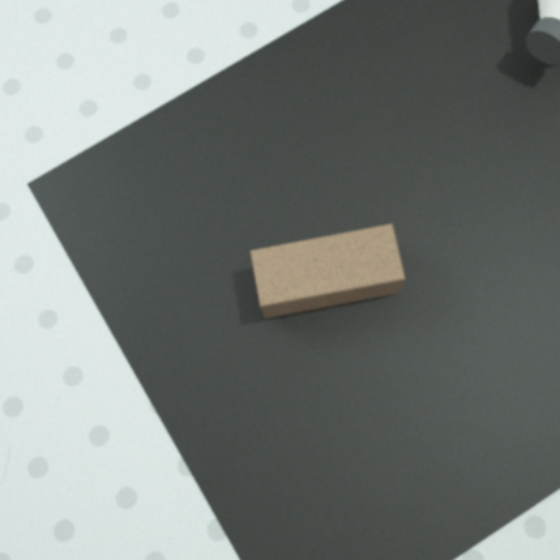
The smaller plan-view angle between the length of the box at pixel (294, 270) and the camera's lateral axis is 10°.
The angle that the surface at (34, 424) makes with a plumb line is 90°.
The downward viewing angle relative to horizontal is 75°.
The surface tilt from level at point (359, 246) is 0°.
